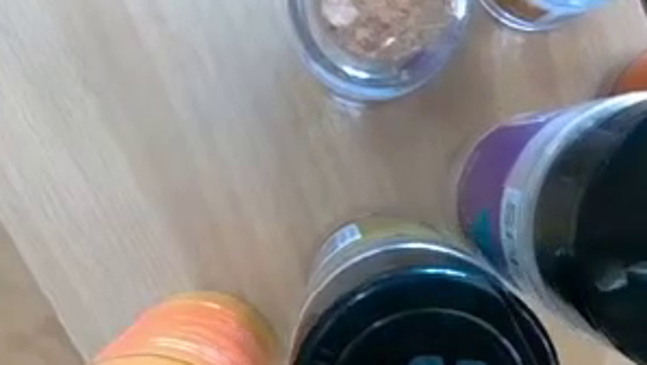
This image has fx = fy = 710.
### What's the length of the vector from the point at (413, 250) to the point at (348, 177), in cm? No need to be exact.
Approximately 8 cm.

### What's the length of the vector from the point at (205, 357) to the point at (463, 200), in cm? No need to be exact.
Approximately 8 cm.

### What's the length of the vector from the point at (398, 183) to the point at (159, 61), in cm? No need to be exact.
Approximately 8 cm.

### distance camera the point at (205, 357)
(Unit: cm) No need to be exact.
Approximately 15 cm.

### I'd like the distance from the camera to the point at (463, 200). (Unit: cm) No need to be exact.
Approximately 18 cm.

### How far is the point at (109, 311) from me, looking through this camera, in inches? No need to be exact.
Approximately 8 in.

